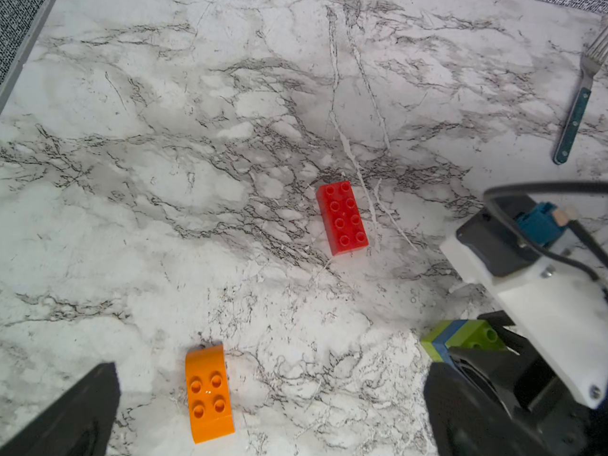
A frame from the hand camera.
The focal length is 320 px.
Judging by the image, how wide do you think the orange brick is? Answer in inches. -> 1.3 inches
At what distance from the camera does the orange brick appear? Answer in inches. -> 9.6 inches
